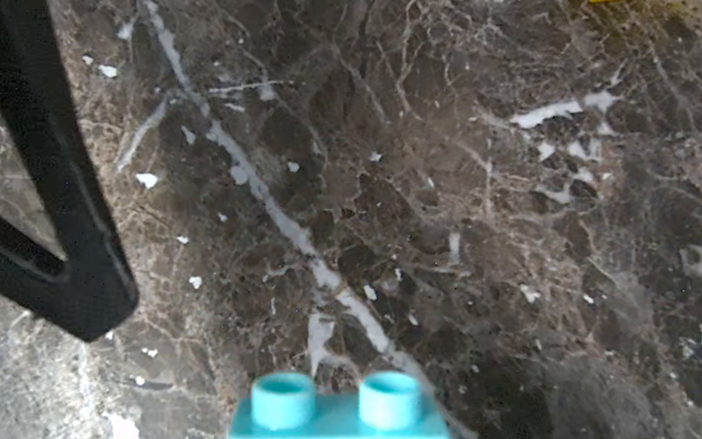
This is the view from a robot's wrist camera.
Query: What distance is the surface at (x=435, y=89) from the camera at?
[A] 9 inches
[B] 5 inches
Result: [A]
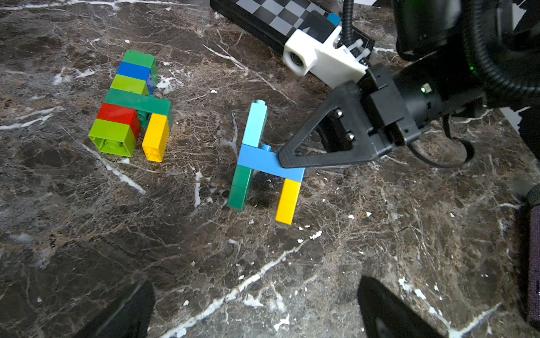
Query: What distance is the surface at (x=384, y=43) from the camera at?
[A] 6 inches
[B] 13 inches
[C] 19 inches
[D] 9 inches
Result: [C]
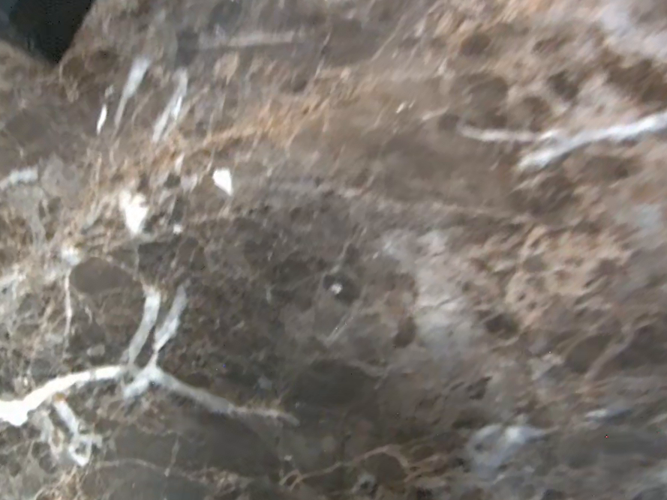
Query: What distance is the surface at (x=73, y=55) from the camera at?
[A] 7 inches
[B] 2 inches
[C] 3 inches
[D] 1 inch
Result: [A]
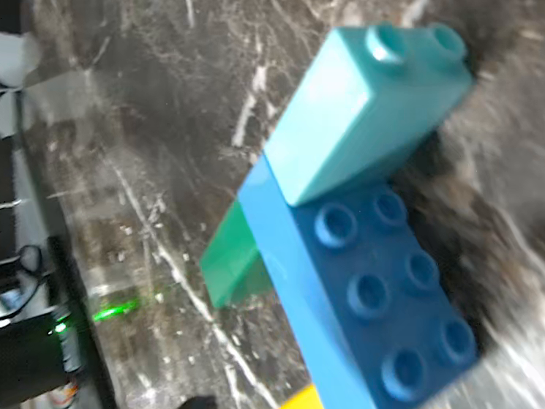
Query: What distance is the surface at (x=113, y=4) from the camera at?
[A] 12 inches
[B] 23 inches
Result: [A]
